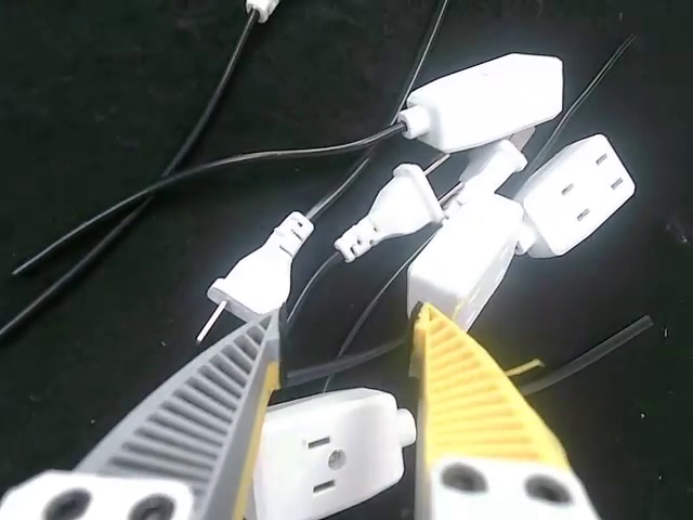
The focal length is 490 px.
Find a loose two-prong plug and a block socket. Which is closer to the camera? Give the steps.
Loose two-prong plug: at (255, 286), depth ~ 15.1 cm
Block socket: at (574, 195), depth ~ 18.8 cm
Depths: 15.1 < 18.8
Closer: loose two-prong plug
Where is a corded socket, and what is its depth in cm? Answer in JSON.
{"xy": [487, 103], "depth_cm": 16.7}
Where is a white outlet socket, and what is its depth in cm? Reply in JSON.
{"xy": [326, 456], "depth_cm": 13.8}
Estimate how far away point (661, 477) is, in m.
0.215
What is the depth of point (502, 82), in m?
0.168
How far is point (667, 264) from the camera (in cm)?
23.4
